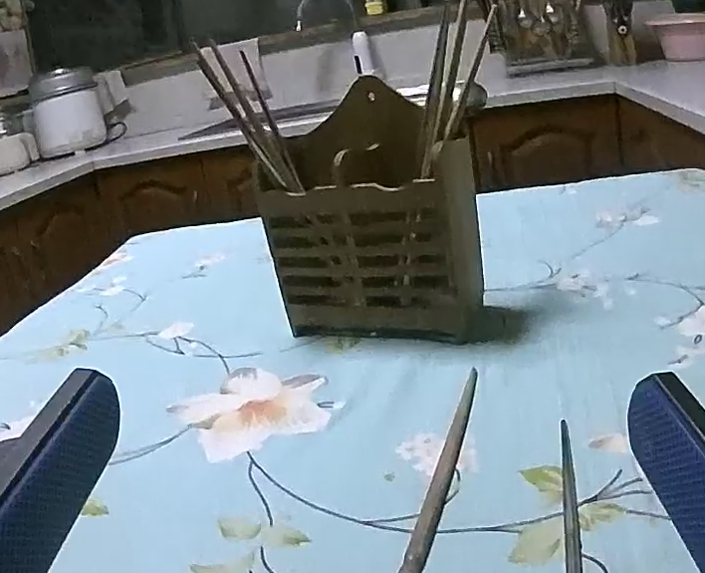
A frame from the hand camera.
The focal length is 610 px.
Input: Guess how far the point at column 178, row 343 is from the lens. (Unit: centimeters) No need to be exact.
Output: ~50 cm.
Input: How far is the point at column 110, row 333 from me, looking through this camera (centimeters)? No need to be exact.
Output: ~54 cm.
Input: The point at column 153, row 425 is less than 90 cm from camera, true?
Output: Yep.
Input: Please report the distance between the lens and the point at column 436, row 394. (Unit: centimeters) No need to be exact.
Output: ~37 cm.
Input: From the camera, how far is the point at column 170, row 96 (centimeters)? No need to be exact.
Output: ~209 cm.
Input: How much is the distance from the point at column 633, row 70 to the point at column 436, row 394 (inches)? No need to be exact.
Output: ~57 in.
